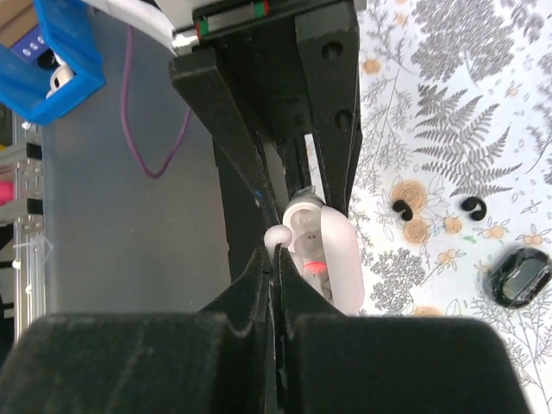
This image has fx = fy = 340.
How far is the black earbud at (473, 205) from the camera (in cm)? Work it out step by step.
True span ≈ 2.7 cm
Opposite edges: (466, 198), (484, 216)
Apparent span = √((484 - 466)² + (216 - 198)²) = 25 px
Depth = focal length · true span / apparent span = 340 · 2.7 / 25 = 36.7 cm
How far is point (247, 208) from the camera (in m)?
0.475
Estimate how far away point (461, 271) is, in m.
0.372
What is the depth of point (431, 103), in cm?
40.1
